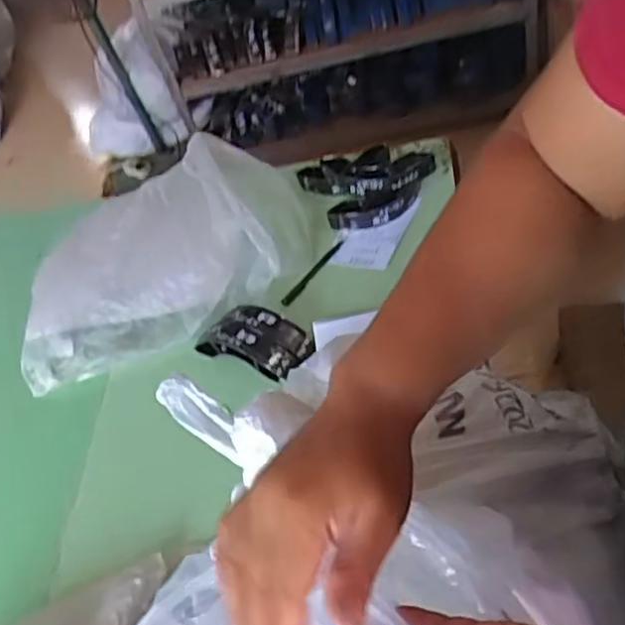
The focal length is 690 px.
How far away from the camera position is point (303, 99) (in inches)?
87.50

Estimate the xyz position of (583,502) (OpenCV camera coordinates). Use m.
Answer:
(0.250, 0.175, 0.634)

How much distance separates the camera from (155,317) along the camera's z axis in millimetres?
998

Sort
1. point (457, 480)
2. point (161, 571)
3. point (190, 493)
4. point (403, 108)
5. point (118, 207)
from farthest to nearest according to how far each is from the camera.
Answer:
point (403, 108)
point (118, 207)
point (190, 493)
point (161, 571)
point (457, 480)

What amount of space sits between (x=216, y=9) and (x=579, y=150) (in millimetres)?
2115

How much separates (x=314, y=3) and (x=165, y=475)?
5.166ft

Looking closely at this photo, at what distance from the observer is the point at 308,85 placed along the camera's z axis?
2203 mm

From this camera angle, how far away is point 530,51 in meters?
1.897

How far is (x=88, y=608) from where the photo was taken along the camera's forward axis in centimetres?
75.9

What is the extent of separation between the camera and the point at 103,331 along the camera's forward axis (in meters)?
1.006

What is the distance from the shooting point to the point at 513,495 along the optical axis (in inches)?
22.99

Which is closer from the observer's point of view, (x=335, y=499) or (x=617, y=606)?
(x=335, y=499)

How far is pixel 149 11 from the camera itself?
212.3 cm

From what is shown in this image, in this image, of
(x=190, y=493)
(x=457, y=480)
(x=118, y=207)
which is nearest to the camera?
(x=457, y=480)

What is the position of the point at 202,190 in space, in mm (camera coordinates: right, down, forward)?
(-165, -183, 1032)

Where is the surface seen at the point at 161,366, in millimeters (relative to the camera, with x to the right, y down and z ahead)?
(-217, 78, 986)

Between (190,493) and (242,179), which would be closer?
(190,493)

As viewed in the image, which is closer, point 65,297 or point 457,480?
point 457,480

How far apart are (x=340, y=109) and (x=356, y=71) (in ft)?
0.531

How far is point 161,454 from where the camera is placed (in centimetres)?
95.0

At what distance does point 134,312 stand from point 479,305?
69.5 cm

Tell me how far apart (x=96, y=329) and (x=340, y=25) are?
1.379 m

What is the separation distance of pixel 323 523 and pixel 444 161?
88.4 centimetres
